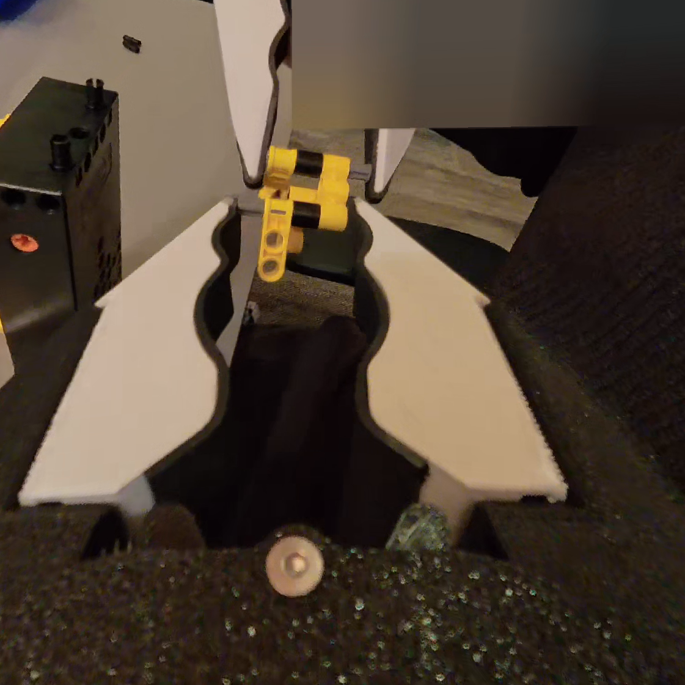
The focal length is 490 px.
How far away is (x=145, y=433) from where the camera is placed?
0.233 feet

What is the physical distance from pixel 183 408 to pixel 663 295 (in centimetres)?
17.7

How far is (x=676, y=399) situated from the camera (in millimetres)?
173

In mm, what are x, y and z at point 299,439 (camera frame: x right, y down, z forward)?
(-20, 39, 220)

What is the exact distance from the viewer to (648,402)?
0.182 metres

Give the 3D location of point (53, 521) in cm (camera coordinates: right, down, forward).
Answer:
(-3.5, 2.1, 6.1)

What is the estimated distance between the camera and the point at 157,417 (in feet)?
0.240

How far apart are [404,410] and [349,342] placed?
279 millimetres

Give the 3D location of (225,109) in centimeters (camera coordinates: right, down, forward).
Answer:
(-9.0, -17.9, 34.3)

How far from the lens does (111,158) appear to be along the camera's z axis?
15.0cm

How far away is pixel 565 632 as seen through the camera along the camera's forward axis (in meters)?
0.055

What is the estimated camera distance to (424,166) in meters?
1.793

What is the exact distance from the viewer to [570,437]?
0.251ft

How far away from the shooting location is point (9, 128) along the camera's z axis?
118 mm
